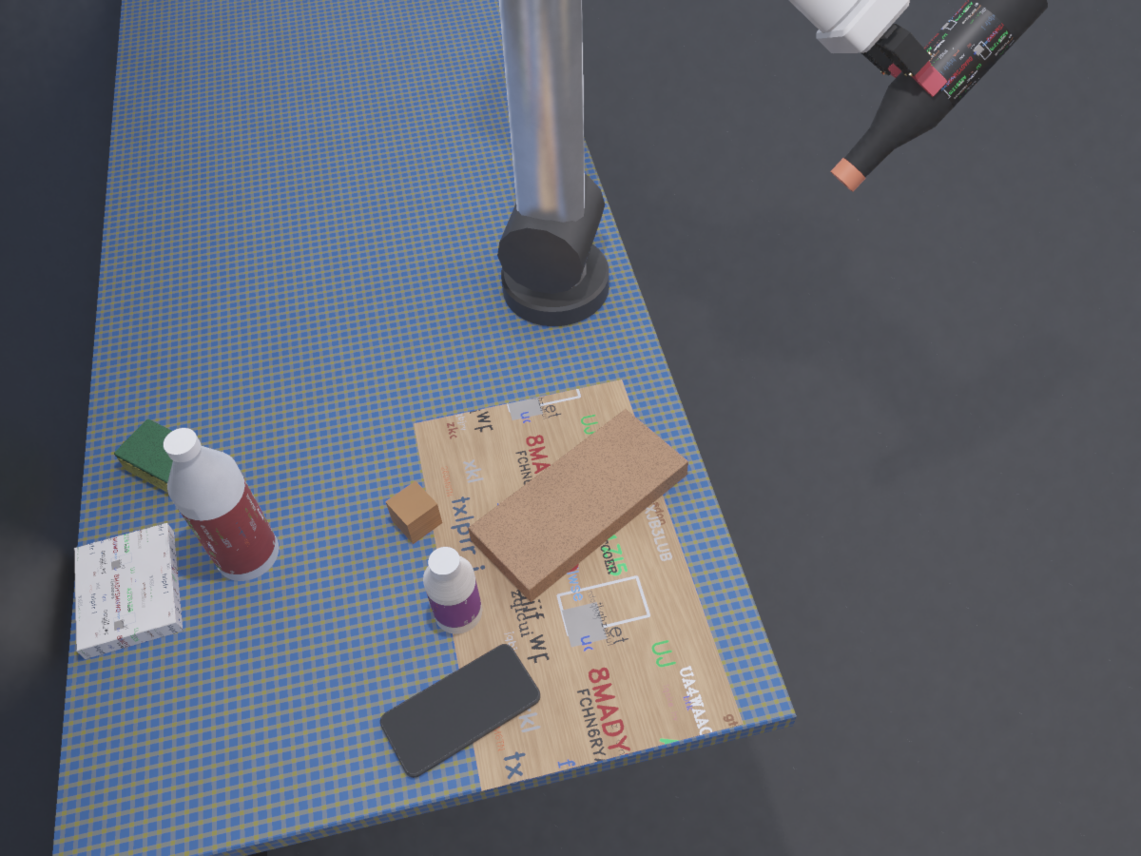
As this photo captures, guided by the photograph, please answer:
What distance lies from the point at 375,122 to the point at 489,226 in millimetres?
305

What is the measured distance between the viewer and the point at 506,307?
4.263ft

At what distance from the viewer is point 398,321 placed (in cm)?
129.1

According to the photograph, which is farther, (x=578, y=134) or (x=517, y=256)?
(x=517, y=256)

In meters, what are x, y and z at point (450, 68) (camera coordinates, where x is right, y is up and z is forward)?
(-0.194, 0.581, 1.614)

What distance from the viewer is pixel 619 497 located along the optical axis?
3.569 ft

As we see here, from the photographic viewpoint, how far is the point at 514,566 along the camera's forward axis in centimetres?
104.3

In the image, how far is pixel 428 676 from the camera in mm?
1005

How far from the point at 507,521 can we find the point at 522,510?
21mm

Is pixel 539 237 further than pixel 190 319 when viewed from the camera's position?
No

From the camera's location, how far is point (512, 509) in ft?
3.556

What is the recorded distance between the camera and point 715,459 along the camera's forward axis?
202.7cm

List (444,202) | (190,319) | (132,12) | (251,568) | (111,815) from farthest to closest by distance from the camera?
(132,12) → (444,202) → (190,319) → (251,568) → (111,815)

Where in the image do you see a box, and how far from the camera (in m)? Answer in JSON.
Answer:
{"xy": [577, 503], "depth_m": 1.085}

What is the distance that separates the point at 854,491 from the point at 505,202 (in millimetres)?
963

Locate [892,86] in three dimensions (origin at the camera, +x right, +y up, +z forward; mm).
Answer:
(306, 325, 952)

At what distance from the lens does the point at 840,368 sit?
7.072ft

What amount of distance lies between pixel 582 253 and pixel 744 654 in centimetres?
49.7
